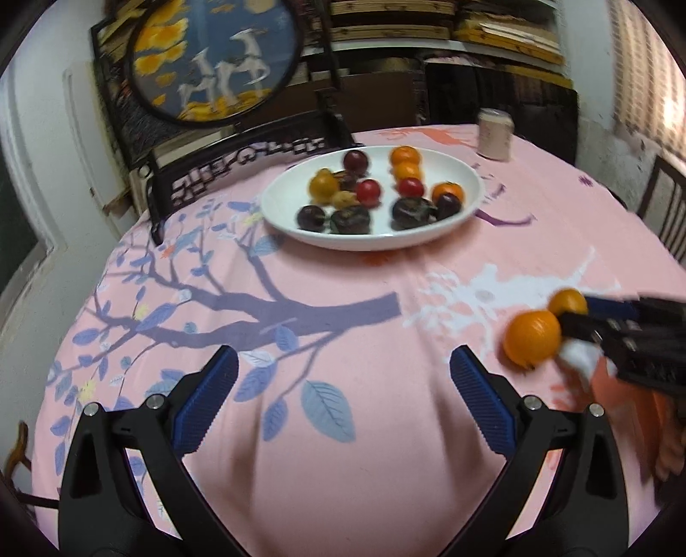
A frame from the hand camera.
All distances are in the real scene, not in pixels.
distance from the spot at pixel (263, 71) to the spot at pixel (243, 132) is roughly 116mm
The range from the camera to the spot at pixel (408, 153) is 330mm.
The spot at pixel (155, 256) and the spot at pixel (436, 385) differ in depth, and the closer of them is the spot at pixel (436, 385).
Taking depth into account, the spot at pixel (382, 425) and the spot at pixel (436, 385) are 41mm apart.
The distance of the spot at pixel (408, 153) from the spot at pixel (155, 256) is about 386mm.
